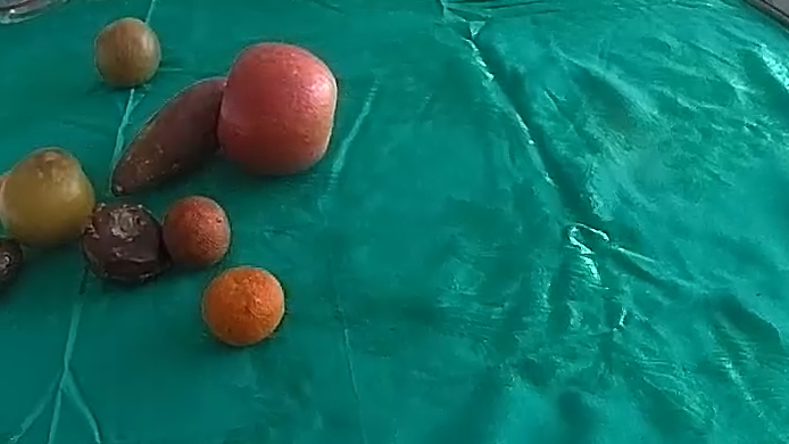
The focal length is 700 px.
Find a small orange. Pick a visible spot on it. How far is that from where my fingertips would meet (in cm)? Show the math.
Where the fingertips would meet: at (433, 442), depth ≈ 12.9 cm
Small orange: at (243, 305), depth ≈ 26.3 cm
Ahead = object depth - fingertip depth = 26.3 - 12.9 = 13.4 cm
Right of the fingertips ≈ -7.2 cm
Down from the fingertips ≈ -1.5 cm
Total distance = √(ahead² + right² + down²) = √(13.4² + (-7.2)² + (-1.5)²) = 15.3 cm
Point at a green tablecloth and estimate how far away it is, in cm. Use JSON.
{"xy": [588, 265], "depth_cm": 29.6}
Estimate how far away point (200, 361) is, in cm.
26.6
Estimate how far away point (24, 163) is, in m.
0.305
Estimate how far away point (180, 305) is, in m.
0.291
